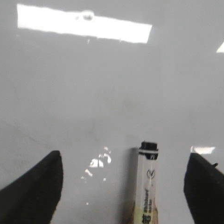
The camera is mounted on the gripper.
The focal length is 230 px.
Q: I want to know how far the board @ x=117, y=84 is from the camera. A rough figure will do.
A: Approximately 8 inches.
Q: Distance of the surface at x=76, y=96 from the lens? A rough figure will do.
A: Approximately 7 inches.
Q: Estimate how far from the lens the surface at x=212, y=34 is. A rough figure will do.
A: Approximately 9 inches.
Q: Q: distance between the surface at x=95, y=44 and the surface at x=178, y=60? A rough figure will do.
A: Approximately 3 inches.
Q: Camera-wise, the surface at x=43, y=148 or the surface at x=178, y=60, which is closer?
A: The surface at x=43, y=148.
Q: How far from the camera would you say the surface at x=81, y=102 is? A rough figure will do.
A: Approximately 7 inches.
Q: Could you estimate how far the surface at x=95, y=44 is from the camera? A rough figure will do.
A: Approximately 7 inches.
